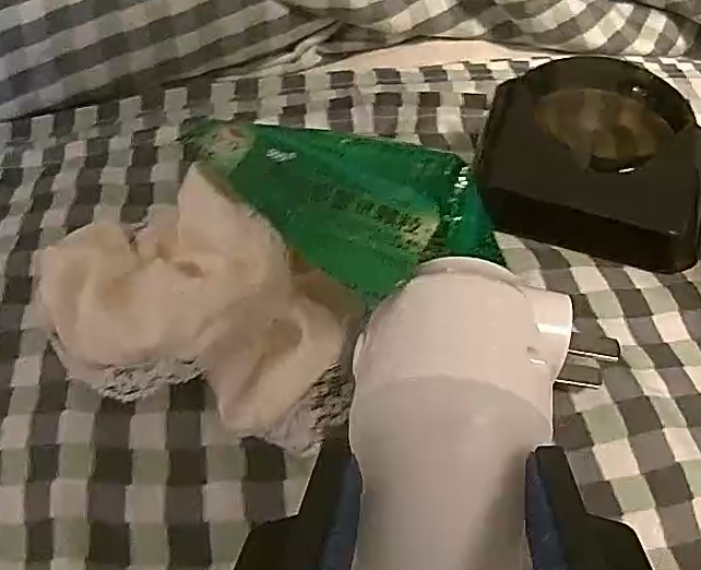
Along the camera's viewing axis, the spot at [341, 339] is 15.2 centimetres out.
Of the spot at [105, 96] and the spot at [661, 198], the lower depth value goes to the spot at [661, 198].
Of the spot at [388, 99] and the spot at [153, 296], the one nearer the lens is the spot at [153, 296].
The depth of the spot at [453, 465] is 11.3 centimetres.
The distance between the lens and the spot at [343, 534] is 9.6 centimetres.
